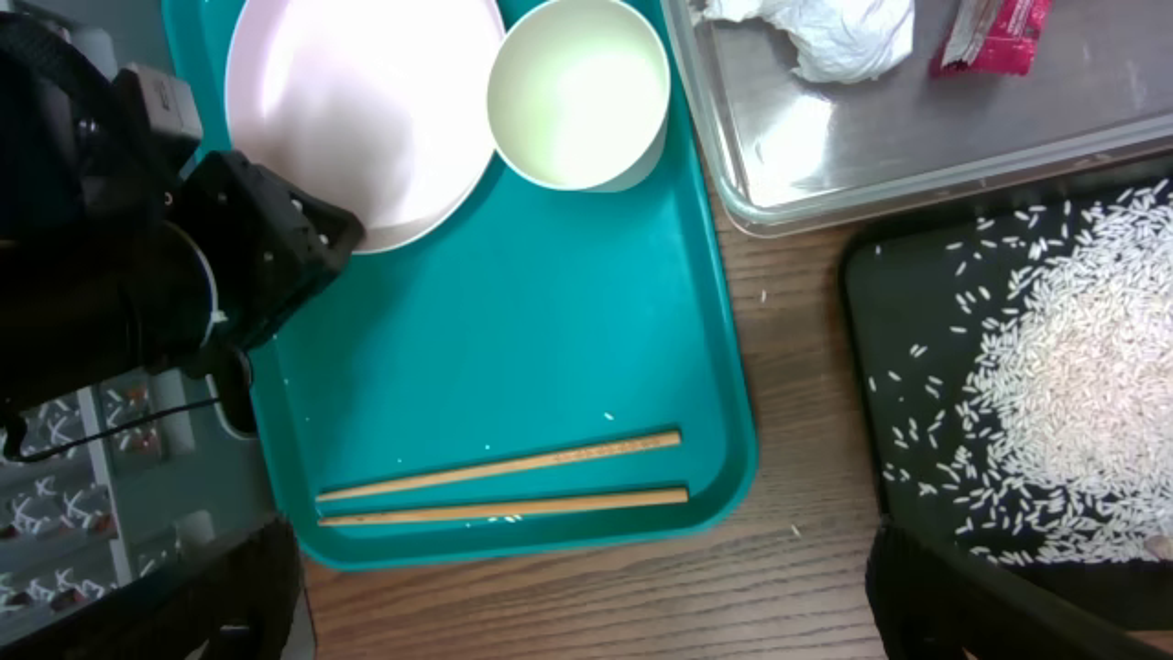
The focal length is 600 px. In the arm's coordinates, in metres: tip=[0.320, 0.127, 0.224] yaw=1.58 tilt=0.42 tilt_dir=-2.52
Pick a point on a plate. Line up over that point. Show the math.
Plate: pixel (356, 79)
Spot straight below the gripper: (690, 356)
Error right in the picture ≈ -0.203 m
Error up in the picture ≈ 0.159 m
Picture right, in the arm's axes = (cos(yaw), sin(yaw)) = (cos(1.58), sin(1.58)) = (-0.009, 1.000)
Picture up, in the arm's axes = (-sin(yaw), cos(yaw)) = (-1.000, -0.009)
Move = error right × picture right + error up × picture up = -0.203 × (-0.009, 1.000) + 0.159 × (-1.000, -0.009) = (-0.157, -0.204) m
Target = tip + move = (0.320, 0.127) + (-0.157, -0.204) = (0.163, -0.077) m
Length of the move = √((-0.157)² + (-0.204)²) = 0.257 m
Lined up to begin with (within 0.02 m)? 0.257 ≥ 0.02, so no
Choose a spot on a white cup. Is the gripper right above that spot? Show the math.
White cup: pixel (580, 79)
Spot straight below the gripper: (690, 356)
Error right in the picture ≈ -0.054 m
Error up in the picture ≈ 0.138 m
Picture right, in the arm's axes = (cos(yaw), sin(yaw)) = (cos(1.58), sin(1.58)) = (-0.009, 1.000)
Picture up, in the arm's axes = (-sin(yaw), cos(yaw)) = (-1.000, -0.009)
Move = error right × picture right + error up × picture up = -0.054 × (-0.009, 1.000) + 0.138 × (-1.000, -0.009) = (-0.138, -0.055) m
Target = tip + move = (0.320, 0.127) + (-0.138, -0.055) = (0.182, 0.072) m
Length of the move = √((-0.138)² + (-0.055)²) = 0.149 m
Lined up (within 0.02 m)? 0.149 ≥ 0.02, so no
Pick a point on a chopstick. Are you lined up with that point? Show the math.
Chopstick: pixel (633, 446)
Spot straight below the gripper: (690, 356)
Error right in the picture ≈ -0.029 m
Error up in the picture ≈ -0.051 m
Picture right, in the arm's axes = (cos(yaw), sin(yaw)) = (cos(1.58), sin(1.58)) = (-0.009, 1.000)
Picture up, in the arm's axes = (-sin(yaw), cos(yaw)) = (-1.000, -0.009)
Move = error right × picture right + error up × picture up = -0.029 × (-0.009, 1.000) + (-0.051) × (-1.000, -0.009) = (0.051, -0.029) m
Target = tip + move = (0.320, 0.127) + (0.051, -0.029) = (0.371, 0.098) m
Length of the move = √(0.051² + (-0.029)²) = 0.059 m
Lined up (within 0.02 m)? 0.059 ≥ 0.02, so no
